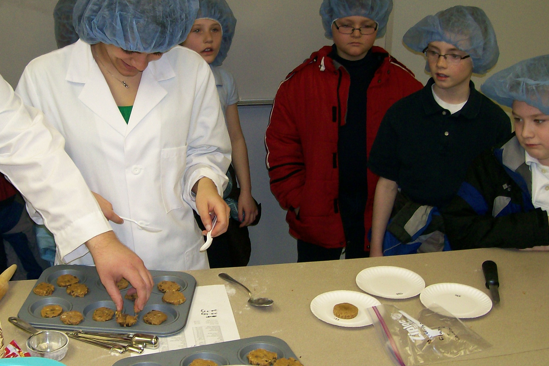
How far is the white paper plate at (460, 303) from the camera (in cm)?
151.1
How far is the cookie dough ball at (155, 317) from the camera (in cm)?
140.4
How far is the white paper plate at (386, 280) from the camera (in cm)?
160.7
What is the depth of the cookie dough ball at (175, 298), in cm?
147.7
